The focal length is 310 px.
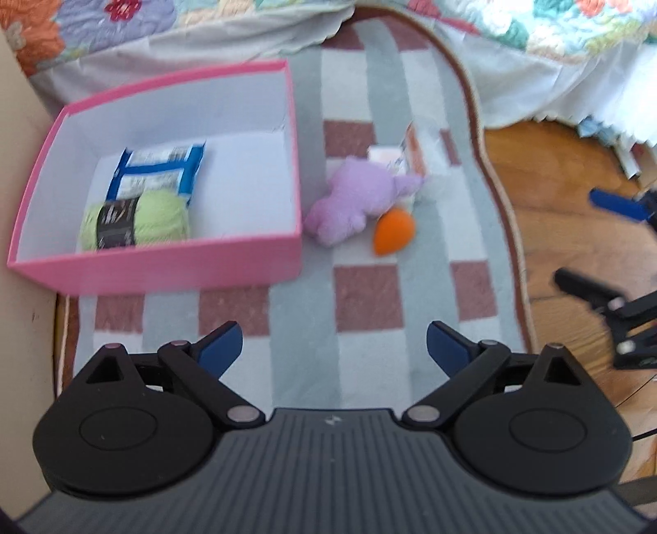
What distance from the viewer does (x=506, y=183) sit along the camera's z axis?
39.7 centimetres

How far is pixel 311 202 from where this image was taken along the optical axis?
338 millimetres

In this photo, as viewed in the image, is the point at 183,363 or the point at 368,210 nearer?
the point at 183,363

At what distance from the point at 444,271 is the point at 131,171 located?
38.8 centimetres

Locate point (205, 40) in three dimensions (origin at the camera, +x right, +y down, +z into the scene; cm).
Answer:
(-17.2, -29.1, 31.8)

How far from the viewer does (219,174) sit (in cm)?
33.5

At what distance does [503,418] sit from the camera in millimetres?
53

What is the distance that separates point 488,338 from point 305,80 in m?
0.417

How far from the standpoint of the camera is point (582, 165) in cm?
45.8

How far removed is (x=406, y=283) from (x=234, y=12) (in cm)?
41.0

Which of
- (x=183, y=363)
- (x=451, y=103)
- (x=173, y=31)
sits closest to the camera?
(x=183, y=363)

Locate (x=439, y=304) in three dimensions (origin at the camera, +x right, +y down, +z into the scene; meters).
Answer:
(0.116, 0.055, 0.313)

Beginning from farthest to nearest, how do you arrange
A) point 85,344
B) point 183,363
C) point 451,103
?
point 451,103 > point 85,344 > point 183,363

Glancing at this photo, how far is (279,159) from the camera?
35.2 centimetres

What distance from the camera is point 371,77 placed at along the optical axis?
1.334ft

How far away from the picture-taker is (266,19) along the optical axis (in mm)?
324

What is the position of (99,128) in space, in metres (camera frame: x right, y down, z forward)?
(-0.291, -0.158, 0.280)

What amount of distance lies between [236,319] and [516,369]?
0.254 meters

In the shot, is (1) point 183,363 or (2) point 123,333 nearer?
(1) point 183,363

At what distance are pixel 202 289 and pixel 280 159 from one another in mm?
175

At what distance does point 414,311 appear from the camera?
307mm

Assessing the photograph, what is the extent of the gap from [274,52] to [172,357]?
0.443 meters

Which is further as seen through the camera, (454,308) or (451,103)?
(451,103)
